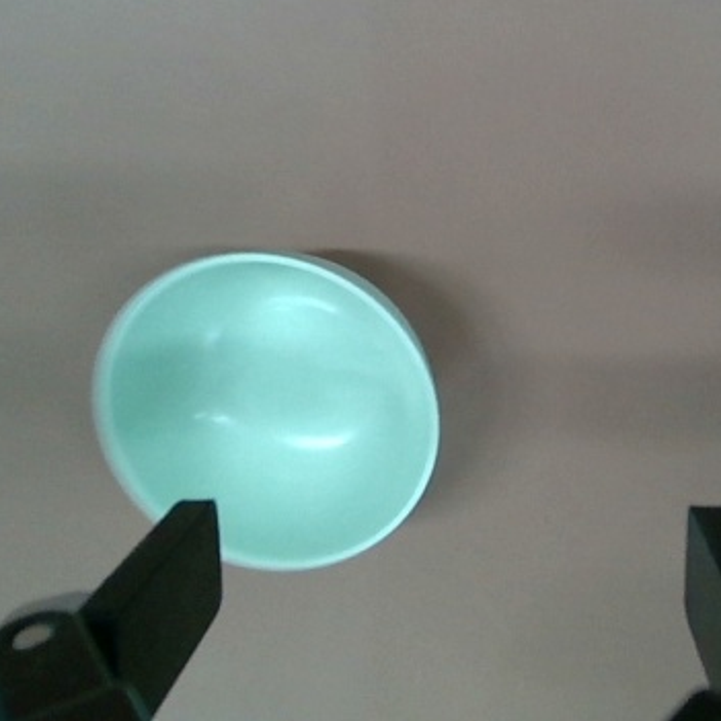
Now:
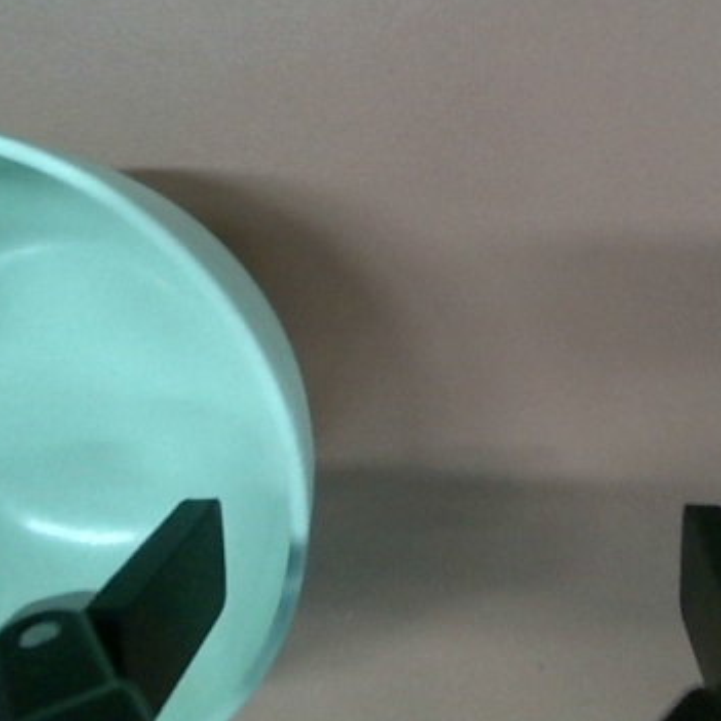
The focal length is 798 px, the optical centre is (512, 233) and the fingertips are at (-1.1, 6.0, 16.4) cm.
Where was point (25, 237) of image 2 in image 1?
[277, 291]
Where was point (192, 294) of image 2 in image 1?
[363, 317]
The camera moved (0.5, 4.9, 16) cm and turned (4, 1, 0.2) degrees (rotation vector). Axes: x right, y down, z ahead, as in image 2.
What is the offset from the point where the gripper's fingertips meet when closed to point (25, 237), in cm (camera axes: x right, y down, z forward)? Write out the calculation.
Match in image 1: (277, 291)
Lens distortion: small
Without the rotation = (277, 291) rotated by (-4, -1, -0.2) degrees = (260, 349)
Disparity in x = 260 − 25 = 235 px
Pixels from centre = 260 − 512 = -252 px
Depth = (focal length × move right − pixels from centre × move ahead) ÷ disparity = (798 × 0.5 − (-252) × 16) ÷ 235 = (399 − (-4032)) ÷ 235 = 4431 ÷ 235 = 18.9 cm
Right of the camera ≈ -11.7 cm
Down from the camera ≈ 0.1 cm
From the fingertips = (right, down, depth) − fingertips = (-11.7, 0.1, 18.9) − (-1.1, 6.0, 16.4) = (-10.6, -5.9, 2.5) cm
Is that point where the fingertips would close? no
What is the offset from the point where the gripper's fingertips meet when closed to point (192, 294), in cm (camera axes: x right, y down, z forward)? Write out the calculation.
Match in image 1: (363, 317)
Lens distortion: small
Without the rotation = (363, 317) rotated by (-4, -1, -0.2) degrees = (347, 375)
Disparity in x = 347 − 192 = 155 px
Pixels from centre = 347 − 512 = -165 px
Depth = (focal length × move right − pixels from centre × move ahead) ÷ disparity = (798 × 0.5 − (-165) × 16) ÷ 155 = (399 − (-2640)) ÷ 155 = 3039 ÷ 155 = 19.6 cm
Right of the camera = (x − centre x) × depth ÷ focal length = (192 − 512) × 19.6 ÷ 798 = -7.9 cm
Down from the camera = (y − centre y) × depth ÷ focal length = (294 − 233) × 19.6 ÷ 798 = 1.5 cm
From the fingertips = (right, down, depth) − fingertips = (-7.9, 1.5, 19.6) − (-1.1, 6.0, 16.4) = (-6.8, -4.5, 3.2) cm
Is that point where the fingertips would close? no
